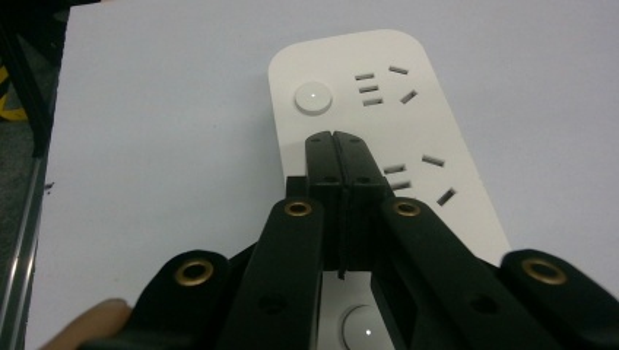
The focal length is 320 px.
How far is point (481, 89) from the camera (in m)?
0.163
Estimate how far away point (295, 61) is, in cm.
13.5
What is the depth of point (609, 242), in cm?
12.8
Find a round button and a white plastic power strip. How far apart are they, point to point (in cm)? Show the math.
Round button: at (313, 96), depth ≈ 12.4 cm
White plastic power strip: at (408, 124), depth ≈ 12.0 cm
Gap across the image ≈ 3.8 cm
Depth gap = 12.4 − 12.0 = 0.4 cm
Total distance = √(gap across the image² + depth gap²) = √(3.8² + 0.4²) = 3.8 cm
